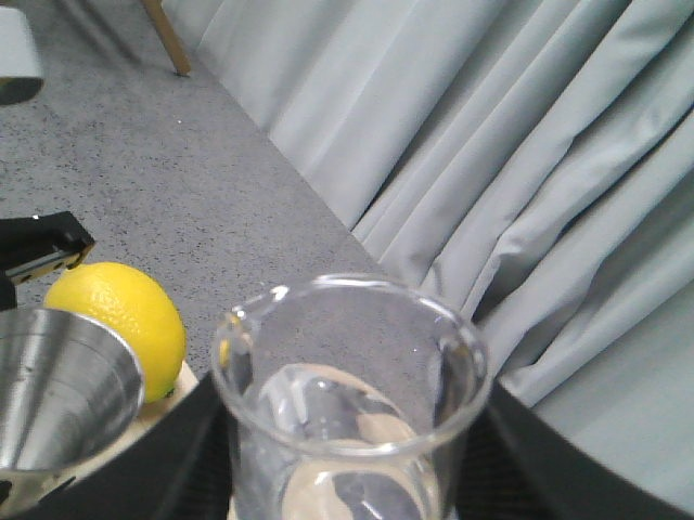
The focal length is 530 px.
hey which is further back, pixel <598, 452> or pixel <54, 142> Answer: Pixel <598, 452>.
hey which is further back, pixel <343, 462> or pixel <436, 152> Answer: Pixel <436, 152>.
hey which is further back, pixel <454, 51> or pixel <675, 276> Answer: Pixel <454, 51>.
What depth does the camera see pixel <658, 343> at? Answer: 51.1 cm.
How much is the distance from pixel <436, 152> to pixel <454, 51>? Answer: 10.8 cm.
